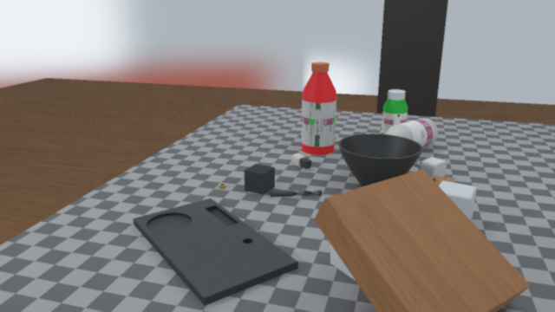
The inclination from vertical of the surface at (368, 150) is 29°.
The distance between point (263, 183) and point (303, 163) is 11.3 cm.
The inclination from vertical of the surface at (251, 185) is 0°.
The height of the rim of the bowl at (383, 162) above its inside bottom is 5.8 cm.
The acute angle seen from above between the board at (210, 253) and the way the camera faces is 35°.
